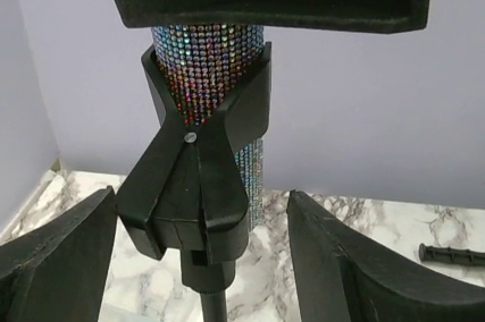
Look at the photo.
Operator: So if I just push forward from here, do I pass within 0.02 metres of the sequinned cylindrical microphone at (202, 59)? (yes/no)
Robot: no
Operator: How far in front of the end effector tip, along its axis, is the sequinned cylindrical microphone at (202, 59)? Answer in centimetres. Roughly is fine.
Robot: 3 centimetres
